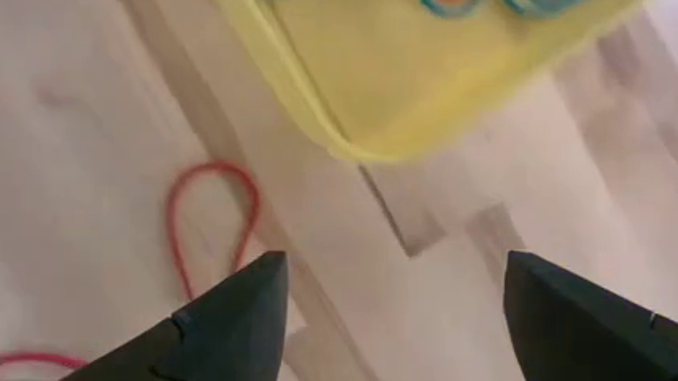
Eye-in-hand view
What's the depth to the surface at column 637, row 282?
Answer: roughly 21.4 centimeters
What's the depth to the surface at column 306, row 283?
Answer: roughly 18.7 centimeters
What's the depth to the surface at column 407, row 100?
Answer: roughly 19.5 centimeters
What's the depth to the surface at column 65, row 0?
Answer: roughly 17.4 centimeters
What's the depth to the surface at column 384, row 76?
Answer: roughly 19.3 centimeters
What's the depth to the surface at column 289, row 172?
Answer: roughly 18.7 centimeters
